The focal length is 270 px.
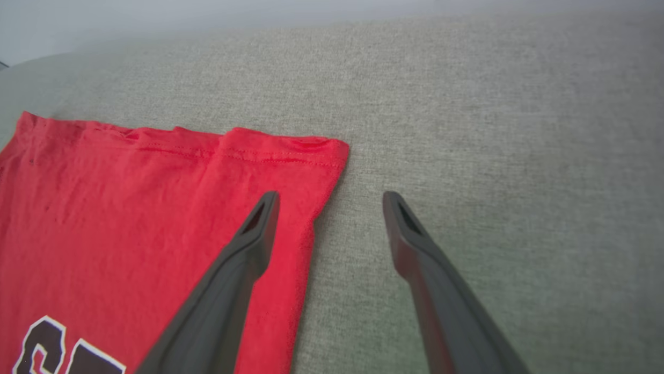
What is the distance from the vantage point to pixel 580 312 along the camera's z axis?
12.2 cm

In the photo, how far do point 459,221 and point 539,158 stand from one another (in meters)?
0.061

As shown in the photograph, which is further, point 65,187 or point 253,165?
point 65,187

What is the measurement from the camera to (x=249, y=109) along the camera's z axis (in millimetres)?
201

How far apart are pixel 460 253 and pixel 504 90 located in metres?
0.113

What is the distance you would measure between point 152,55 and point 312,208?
10.02 inches

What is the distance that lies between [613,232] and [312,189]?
16.4cm

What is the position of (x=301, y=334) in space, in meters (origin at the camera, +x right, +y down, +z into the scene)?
(-0.016, 0.079, 0.140)

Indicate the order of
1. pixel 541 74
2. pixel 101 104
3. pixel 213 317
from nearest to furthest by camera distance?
pixel 213 317 < pixel 541 74 < pixel 101 104

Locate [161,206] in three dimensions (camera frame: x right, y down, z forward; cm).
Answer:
(-12.1, 1.3, 18.2)

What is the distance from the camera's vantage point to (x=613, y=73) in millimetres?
163

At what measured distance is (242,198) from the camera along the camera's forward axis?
171mm

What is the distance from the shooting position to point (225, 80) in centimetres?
22.1

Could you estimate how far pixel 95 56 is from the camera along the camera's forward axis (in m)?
0.290

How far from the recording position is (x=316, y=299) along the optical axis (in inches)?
5.69

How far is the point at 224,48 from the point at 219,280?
244 millimetres

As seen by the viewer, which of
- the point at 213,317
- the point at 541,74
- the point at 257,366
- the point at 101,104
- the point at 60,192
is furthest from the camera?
the point at 101,104

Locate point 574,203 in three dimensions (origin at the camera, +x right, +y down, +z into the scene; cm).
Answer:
(13.1, 0.9, 13.9)

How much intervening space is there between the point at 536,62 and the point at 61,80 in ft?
1.537

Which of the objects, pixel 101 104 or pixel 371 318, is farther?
pixel 101 104

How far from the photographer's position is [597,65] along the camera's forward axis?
0.168 metres

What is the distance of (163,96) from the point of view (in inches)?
8.97

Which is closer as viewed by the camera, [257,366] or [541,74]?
[257,366]
